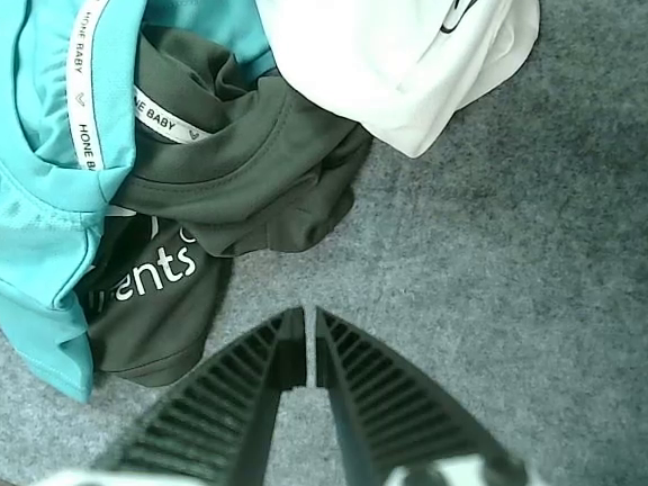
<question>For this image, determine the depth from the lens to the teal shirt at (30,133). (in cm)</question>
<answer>21cm</answer>
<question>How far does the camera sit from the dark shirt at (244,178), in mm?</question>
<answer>230mm</answer>
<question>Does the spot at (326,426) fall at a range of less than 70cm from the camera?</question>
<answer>Yes</answer>
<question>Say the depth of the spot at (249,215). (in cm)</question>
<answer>23cm</answer>
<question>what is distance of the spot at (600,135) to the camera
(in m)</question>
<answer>0.24m</answer>
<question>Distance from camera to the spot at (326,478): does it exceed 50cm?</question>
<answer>No</answer>
